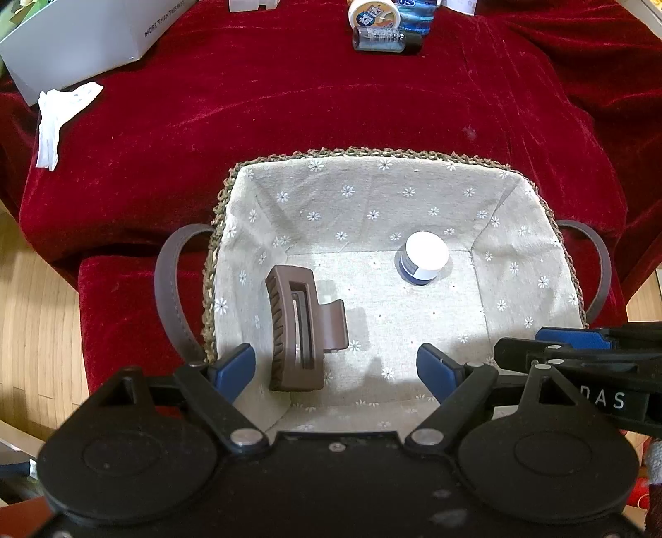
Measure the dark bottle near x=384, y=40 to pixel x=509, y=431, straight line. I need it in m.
0.330

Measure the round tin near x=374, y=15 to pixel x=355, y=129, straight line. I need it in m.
0.168

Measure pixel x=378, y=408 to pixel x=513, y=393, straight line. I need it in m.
0.159

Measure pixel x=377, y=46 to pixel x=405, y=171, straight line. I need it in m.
0.163

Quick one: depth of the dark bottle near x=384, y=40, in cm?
24.5

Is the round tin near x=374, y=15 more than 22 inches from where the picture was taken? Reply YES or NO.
NO.

